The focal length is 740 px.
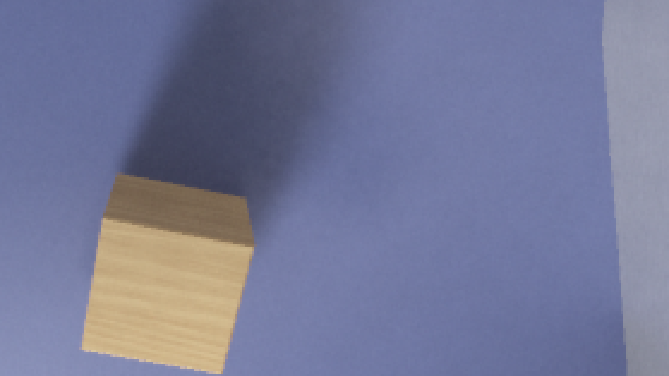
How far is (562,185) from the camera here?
0.767 ft

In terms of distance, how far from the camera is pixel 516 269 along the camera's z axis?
0.240 meters

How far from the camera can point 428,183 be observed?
226mm

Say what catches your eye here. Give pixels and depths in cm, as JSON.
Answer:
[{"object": "block", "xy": [169, 274], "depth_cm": 18.0}]

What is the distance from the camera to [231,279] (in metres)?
0.183

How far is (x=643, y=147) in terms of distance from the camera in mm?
215

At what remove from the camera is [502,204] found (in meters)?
0.232

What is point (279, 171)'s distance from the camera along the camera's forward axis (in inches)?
8.54

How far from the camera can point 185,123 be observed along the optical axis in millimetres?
208
